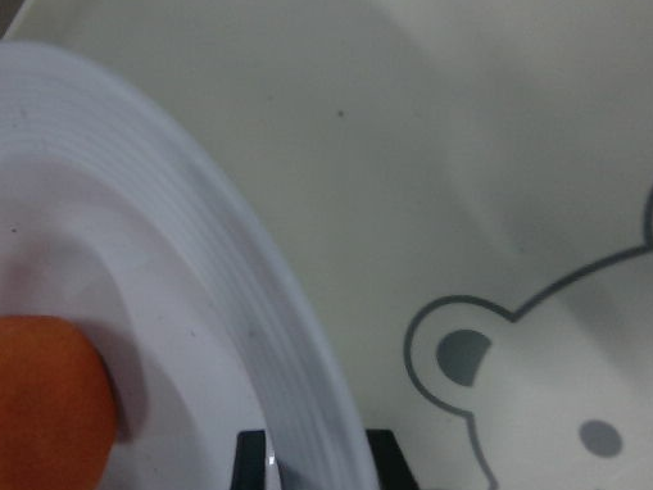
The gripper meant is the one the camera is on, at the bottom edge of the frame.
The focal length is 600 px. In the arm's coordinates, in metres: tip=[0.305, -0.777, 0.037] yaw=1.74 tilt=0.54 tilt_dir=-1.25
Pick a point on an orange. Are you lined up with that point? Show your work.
Orange: at (0, 418)
Where the gripper would land: (313, 467)
Gap right in the picture ≈ -0.091 m
Gap up in the picture ≈ 0.005 m
Picture right, in the arm's axes = (cos(yaw), sin(yaw)) = (cos(1.74), sin(1.74)) = (-0.168, 0.986)
Picture up, in the arm's axes = (-sin(yaw), cos(yaw)) = (-0.986, -0.168)
Move = gap right × picture right + gap up × picture up = -0.091 × (-0.168, 0.986) + 0.005 × (-0.986, -0.168) = (0.010, -0.091) m
New position = tip + move = (0.305, -0.777) + (0.010, -0.091) = (0.315, -0.868) m
Length of the move = √(0.010² + (-0.091)²) = 0.092 m
Lined up (within 0.02 m)? 0.092 ≥ 0.02, so no
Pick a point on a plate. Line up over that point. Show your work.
Plate: at (59, 198)
Where the gripper would land: (313, 467)
Gap right in the picture ≈ -0.088 m
Gap up in the picture ≈ 0.070 m
Picture right, in the arm's axes = (cos(yaw), sin(yaw)) = (cos(1.74), sin(1.74)) = (-0.168, 0.986)
Picture up, in the arm's axes = (-sin(yaw), cos(yaw)) = (-0.986, -0.168)
Move = gap right × picture right + gap up × picture up = -0.088 × (-0.168, 0.986) + 0.070 × (-0.986, -0.168) = (-0.054, -0.099) m
New position = tip + move = (0.305, -0.777) + (-0.054, -0.099) = (0.251, -0.876) m
Length of the move = √((-0.054)² + (-0.099)²) = 0.113 m
Lined up before moving (within 0.02 m)? 0.113 ≥ 0.02, so no
